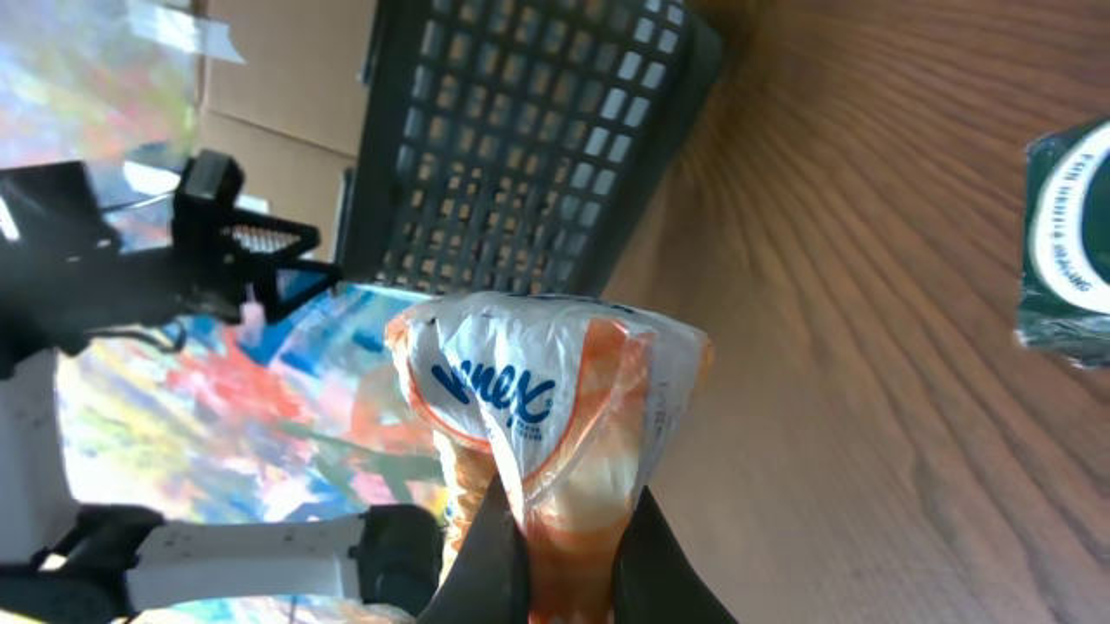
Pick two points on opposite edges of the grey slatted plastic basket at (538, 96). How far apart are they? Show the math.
Actual size ≈ 28.3 cm
Opposite edges: (361, 143), (678, 148)
Size in pixels = √((678 - 361)² + (148 - 143)²) = 317 px
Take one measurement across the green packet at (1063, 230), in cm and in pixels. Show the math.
Actual size ≈ 6.1 cm
Opposite edges: (1063, 132), (1063, 352)
Size in pixels = 352 - 132 = 220 px
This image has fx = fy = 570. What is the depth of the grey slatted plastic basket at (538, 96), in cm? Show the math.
Depth = focal length × actual size / size in pixels = 570 × 28.3 / 317 = 50.9 cm
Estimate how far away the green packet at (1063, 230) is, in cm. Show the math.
Depth = focal length × actual size / size in pixels = 570 × 6.1 / 220 = 15.8 cm
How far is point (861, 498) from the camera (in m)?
0.21
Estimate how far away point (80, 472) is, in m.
1.28
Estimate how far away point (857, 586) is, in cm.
20.5
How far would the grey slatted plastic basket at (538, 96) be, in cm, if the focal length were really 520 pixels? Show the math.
Depth = focal length × actual size / size in pixels = 520 × 28.3 / 317 = 46.4 cm
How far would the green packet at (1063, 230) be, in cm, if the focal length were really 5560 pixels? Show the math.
Depth = focal length × actual size / size in pixels = 5560 × 6.1 / 220 = 154.2 cm
